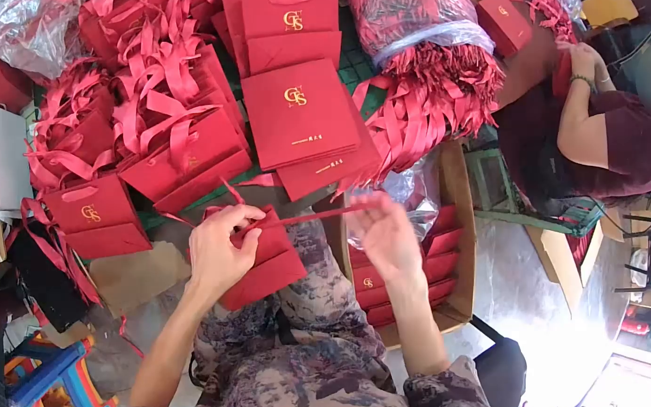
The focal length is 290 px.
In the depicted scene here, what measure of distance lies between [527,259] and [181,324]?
1400mm

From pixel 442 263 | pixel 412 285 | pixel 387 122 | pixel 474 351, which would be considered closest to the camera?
pixel 412 285

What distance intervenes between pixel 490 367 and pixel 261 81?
876 mm

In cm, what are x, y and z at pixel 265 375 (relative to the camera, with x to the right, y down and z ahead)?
(-7.1, 21.3, 30.7)

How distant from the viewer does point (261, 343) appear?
46.0cm

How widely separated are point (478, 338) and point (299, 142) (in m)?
1.204

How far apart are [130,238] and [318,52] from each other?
384 mm

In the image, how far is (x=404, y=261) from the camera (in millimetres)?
354

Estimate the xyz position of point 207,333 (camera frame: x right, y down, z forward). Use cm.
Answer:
(-21.1, 23.7, 45.7)

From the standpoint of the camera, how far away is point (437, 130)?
0.467 m

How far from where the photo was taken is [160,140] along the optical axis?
0.844ft

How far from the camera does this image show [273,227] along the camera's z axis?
15.73 inches

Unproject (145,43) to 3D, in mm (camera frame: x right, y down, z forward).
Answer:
(-241, -222, 295)

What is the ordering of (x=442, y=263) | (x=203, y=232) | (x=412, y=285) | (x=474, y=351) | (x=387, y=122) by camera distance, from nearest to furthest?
(x=203, y=232)
(x=412, y=285)
(x=387, y=122)
(x=442, y=263)
(x=474, y=351)

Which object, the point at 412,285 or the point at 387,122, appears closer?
the point at 412,285

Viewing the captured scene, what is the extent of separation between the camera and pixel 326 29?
14.71 inches

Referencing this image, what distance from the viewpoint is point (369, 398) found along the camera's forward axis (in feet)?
0.871

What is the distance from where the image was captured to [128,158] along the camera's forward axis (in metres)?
0.263

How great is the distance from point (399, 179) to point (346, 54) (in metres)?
0.392

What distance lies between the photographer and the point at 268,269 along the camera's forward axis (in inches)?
17.19

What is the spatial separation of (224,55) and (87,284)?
437 mm

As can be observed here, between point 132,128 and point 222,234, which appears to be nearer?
point 132,128

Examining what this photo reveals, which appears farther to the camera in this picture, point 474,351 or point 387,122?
point 474,351
